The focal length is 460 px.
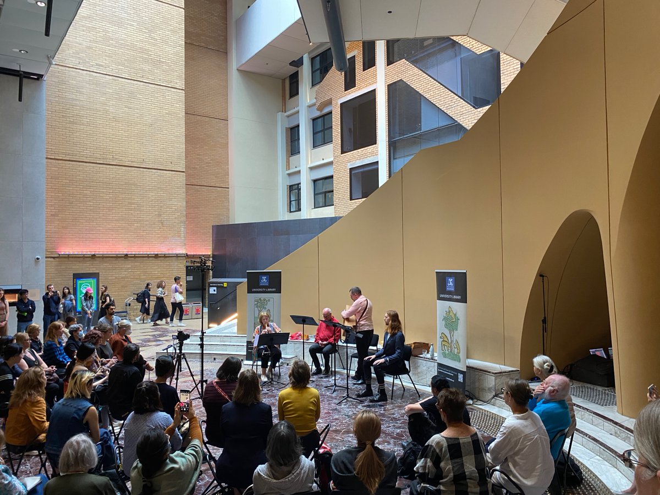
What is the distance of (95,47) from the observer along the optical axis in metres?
14.9

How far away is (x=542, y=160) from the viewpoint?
18.4 ft

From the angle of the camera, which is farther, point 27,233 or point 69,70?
point 69,70

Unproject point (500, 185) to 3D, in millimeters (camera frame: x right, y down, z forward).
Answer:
(2355, -861, 6293)

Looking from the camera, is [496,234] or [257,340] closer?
[496,234]

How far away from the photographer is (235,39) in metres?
19.4

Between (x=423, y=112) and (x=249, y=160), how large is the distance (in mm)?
8884

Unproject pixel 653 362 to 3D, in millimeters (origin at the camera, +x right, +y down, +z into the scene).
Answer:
(3103, 1106, 4383)

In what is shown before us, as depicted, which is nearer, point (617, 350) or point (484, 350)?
point (617, 350)

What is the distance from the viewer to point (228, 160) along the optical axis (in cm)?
1970

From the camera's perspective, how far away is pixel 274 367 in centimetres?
768

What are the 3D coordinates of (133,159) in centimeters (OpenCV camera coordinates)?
(-669, -301, 1556)

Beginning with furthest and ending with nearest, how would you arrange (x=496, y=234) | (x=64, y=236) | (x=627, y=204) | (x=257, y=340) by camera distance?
(x=64, y=236)
(x=257, y=340)
(x=496, y=234)
(x=627, y=204)

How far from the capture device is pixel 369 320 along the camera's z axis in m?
7.28

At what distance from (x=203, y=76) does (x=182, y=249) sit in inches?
300

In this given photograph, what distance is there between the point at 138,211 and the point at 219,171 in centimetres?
461

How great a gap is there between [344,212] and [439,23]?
28.8ft

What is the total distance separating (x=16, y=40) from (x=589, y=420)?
12.1 m

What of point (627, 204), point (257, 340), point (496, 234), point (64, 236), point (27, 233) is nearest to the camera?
point (627, 204)

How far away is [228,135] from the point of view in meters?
19.6

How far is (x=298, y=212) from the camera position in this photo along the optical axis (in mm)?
19906

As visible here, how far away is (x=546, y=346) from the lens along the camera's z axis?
6164mm

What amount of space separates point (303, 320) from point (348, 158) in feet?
32.9
